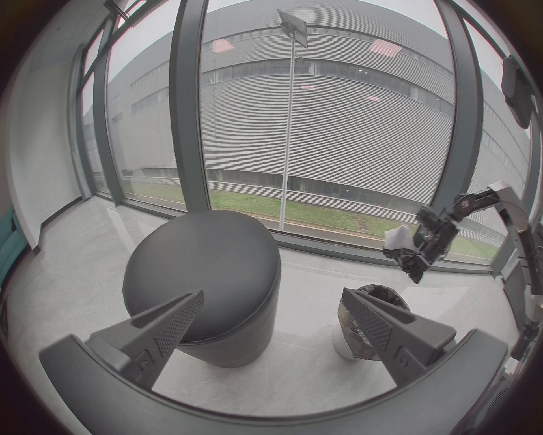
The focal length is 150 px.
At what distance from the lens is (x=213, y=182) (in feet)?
3.008

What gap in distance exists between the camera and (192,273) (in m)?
0.206

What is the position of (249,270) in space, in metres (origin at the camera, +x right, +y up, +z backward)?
(-0.034, -0.083, -0.224)

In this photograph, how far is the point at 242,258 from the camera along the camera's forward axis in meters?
0.244

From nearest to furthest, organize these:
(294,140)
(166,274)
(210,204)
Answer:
(166,274) < (294,140) < (210,204)

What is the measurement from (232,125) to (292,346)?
1061 mm

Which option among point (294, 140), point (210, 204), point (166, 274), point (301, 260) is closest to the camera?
point (166, 274)

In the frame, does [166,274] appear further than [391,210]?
No

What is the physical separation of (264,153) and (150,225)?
1100 mm

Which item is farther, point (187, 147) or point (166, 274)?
point (187, 147)

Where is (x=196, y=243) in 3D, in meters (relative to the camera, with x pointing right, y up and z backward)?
(-0.145, -0.049, -0.263)

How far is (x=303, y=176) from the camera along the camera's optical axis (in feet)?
2.461

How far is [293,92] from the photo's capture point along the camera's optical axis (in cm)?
55.2

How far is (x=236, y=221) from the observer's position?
33.3 centimetres

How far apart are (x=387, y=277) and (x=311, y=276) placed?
477 mm

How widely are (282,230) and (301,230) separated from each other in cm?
12.0

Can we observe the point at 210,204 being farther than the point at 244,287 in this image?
Yes

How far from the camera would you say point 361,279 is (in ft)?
2.311

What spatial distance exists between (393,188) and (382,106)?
1.371ft

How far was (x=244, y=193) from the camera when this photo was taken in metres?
0.896

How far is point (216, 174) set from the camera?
88.3cm

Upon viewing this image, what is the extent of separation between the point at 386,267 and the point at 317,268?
47.2 cm

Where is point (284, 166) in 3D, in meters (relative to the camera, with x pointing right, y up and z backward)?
(0.069, 0.272, -0.752)
